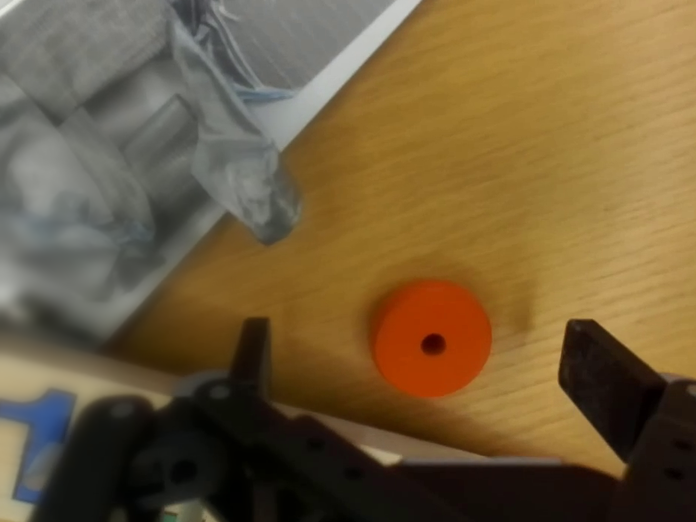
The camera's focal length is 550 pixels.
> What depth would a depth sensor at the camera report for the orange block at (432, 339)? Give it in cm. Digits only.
16.9
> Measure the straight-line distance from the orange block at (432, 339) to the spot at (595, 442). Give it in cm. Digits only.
7.6
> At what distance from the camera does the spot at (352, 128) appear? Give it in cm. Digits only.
15.4
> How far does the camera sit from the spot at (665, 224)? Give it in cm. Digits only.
17.2
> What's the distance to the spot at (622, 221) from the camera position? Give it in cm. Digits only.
17.0
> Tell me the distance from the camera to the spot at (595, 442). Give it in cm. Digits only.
19.5
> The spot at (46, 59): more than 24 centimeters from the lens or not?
nope
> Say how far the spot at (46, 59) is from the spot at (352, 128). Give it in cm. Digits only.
7.9
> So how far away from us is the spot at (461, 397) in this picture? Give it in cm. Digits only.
18.5
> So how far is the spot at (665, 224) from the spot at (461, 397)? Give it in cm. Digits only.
8.2
